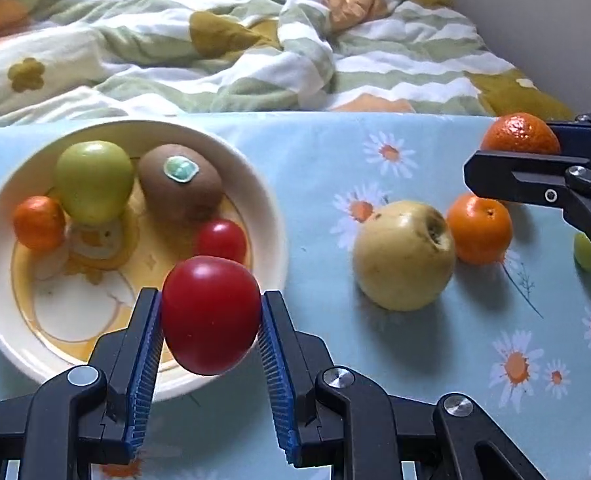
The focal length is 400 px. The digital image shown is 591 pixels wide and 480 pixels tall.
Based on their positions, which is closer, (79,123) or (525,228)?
(79,123)

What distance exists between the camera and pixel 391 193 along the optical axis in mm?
332

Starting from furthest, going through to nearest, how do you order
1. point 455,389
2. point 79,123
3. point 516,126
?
point 79,123 → point 455,389 → point 516,126

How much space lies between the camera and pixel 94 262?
238mm

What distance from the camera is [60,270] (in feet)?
0.753

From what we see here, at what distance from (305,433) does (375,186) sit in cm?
27.9

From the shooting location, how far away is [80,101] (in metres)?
0.535

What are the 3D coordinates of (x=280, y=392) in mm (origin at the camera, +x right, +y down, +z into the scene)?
(-2, 34, 87)

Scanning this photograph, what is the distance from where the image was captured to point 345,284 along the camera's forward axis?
0.922ft

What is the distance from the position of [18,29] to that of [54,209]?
643 millimetres

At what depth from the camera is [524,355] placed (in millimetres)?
283

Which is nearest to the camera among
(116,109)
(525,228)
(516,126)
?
(516,126)

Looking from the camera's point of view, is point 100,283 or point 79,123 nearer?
point 100,283

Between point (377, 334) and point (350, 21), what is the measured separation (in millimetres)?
763

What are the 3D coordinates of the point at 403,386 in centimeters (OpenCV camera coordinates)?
(7.5, 9.8, 25.3)

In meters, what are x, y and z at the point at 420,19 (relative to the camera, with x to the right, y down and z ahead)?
(0.342, -0.534, 0.876)

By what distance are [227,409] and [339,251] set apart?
135 millimetres

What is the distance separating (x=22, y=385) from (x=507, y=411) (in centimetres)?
33.3

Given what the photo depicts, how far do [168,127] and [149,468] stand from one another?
0.752 ft

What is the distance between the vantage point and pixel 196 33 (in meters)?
0.620

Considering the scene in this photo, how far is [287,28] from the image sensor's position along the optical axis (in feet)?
2.136

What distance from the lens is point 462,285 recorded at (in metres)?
0.303

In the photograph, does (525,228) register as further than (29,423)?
Yes
